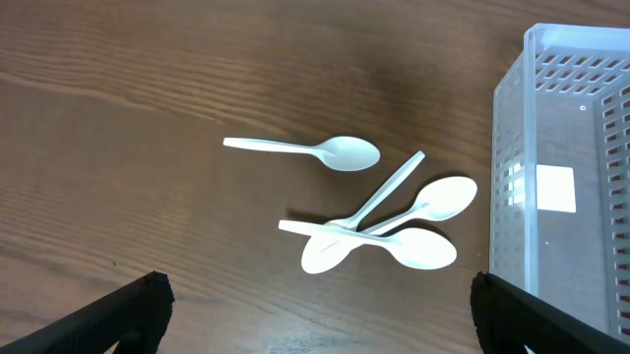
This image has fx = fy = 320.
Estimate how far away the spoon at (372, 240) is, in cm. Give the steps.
Real size ≈ 17.4 cm
Endpoints: (278, 225), (456, 255)
Apparent size = sqrt((456 - 278)^2 + (255 - 225)^2) = 181 px
Depth = focal length * real size / apparent size = 320 * 17.4 / 181 = 30.8 cm
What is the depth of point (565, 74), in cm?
31.3
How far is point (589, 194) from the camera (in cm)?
31.2
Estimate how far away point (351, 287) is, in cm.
30.8
